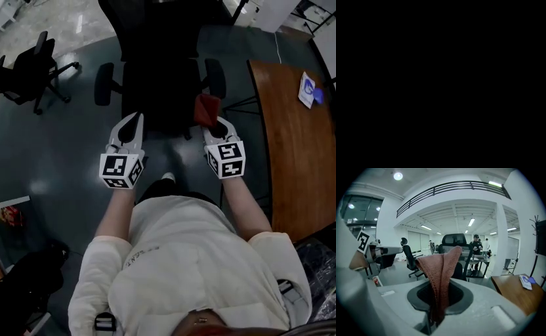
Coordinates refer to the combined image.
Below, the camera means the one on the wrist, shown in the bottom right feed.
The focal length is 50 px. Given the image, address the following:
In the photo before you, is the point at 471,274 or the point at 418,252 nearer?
the point at 471,274

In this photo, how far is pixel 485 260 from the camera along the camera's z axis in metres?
1.163

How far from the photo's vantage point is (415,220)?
104.95 inches

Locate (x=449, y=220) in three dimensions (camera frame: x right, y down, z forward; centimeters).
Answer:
(51.2, -213.1, 294.6)

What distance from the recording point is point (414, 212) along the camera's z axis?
1532 mm

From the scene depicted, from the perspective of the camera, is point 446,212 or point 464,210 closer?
point 464,210

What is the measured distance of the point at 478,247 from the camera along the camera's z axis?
1.691 m

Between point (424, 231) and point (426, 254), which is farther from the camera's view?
point (424, 231)

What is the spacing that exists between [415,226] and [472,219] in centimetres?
423.7

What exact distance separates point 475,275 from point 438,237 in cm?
532.3

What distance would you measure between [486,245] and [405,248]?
14.552 ft

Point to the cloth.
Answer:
(440,269)

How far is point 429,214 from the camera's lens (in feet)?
6.999

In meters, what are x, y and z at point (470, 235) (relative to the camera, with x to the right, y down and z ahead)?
(3.223, -1.966, 5.033)

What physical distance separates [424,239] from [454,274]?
581.3cm

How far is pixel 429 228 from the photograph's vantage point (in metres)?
3.619

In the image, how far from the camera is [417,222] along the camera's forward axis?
3.008 m

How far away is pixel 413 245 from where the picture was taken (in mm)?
4309
